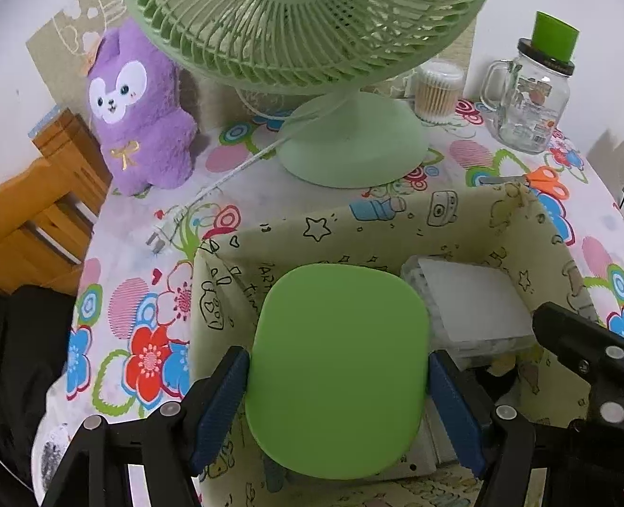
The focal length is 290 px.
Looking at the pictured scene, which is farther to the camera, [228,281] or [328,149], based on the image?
[328,149]

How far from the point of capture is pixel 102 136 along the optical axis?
9.96 inches

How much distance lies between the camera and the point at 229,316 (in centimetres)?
14.7

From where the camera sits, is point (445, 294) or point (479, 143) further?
point (479, 143)

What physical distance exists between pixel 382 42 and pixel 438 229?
11.2 centimetres

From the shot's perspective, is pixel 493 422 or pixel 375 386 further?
pixel 375 386

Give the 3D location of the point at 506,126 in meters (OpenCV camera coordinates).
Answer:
(0.232, -0.163, 0.275)

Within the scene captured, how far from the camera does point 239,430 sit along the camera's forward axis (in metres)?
0.116

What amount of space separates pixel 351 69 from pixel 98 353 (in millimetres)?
329

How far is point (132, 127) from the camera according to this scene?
0.817 feet

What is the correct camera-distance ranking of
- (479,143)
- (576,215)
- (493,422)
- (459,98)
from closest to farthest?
(493,422) < (576,215) < (479,143) < (459,98)

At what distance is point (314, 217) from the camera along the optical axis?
5.53 inches

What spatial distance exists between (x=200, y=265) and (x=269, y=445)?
0.089m

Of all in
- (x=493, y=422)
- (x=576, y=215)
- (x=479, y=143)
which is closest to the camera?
(x=493, y=422)

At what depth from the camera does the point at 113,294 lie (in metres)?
0.257

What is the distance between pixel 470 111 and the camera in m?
0.339

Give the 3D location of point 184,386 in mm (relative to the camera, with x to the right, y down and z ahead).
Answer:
(-104, 103, 200)

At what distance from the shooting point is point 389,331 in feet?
0.366

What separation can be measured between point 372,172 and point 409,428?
0.772 feet

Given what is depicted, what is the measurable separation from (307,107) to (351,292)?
28.1cm

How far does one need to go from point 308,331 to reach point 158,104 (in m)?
0.288

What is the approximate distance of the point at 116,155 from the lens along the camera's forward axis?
26.9 cm

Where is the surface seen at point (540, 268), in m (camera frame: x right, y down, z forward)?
(0.130, 0.006, 0.129)
